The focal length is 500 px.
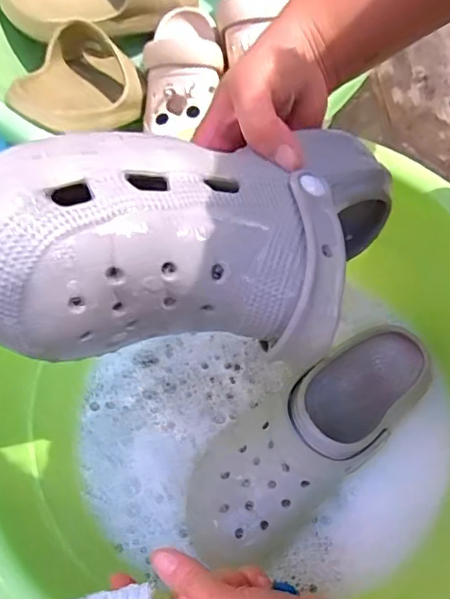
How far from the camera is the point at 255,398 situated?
47.1cm

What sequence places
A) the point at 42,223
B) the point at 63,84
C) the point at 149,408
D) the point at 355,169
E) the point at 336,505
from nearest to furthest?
the point at 42,223
the point at 355,169
the point at 336,505
the point at 149,408
the point at 63,84

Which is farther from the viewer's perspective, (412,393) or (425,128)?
(425,128)

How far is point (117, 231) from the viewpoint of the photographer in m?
0.239

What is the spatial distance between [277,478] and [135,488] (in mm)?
142

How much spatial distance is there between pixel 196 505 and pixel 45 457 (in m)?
0.135

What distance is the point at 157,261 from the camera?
24.8 centimetres

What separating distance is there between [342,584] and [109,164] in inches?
14.03

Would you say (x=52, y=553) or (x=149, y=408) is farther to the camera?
(x=149, y=408)

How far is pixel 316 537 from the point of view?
1.323ft

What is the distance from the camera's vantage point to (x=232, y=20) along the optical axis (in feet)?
2.256

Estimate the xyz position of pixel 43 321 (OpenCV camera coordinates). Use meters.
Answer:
(-0.075, 0.014, 0.233)

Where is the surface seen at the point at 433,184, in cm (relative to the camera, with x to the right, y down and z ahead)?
(17.7, -9.0, 43.8)

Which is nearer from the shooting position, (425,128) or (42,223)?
(42,223)

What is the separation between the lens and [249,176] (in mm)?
291

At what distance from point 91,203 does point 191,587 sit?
19.5cm

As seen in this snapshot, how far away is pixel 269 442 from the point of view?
401mm

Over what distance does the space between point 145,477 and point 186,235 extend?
11.05 inches

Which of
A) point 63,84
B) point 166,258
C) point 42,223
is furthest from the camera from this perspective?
point 63,84

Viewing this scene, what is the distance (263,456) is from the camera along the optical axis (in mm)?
397

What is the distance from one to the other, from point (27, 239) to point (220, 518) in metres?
0.266

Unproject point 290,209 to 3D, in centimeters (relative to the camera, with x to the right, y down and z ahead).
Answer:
(3.7, -4.3, 28.7)

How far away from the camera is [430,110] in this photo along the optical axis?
2.360 feet
